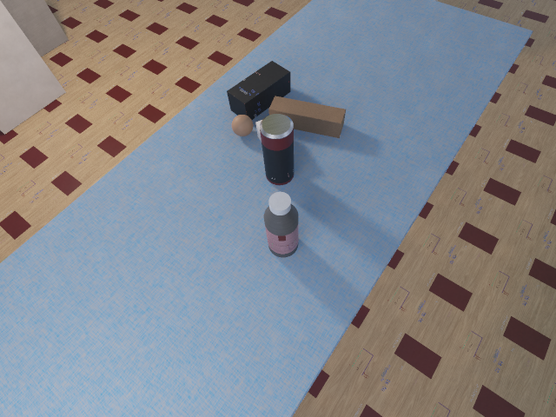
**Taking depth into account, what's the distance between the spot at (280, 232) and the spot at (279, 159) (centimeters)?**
approximately 14.1 cm

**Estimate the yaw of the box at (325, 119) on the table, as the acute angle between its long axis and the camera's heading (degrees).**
approximately 68 degrees

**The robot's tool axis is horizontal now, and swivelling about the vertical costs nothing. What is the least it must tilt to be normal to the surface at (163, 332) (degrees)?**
approximately 90 degrees

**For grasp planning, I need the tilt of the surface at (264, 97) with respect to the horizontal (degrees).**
approximately 90 degrees

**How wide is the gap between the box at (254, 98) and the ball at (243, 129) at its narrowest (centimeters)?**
approximately 0.6 cm

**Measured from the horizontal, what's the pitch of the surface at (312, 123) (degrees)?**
approximately 90 degrees

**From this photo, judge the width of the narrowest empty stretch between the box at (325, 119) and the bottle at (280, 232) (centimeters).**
approximately 22.6 cm

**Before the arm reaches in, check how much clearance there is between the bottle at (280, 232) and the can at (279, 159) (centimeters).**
approximately 9.0 cm

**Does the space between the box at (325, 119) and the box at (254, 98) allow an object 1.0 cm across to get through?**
yes

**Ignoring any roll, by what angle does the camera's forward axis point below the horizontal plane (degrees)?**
approximately 59 degrees

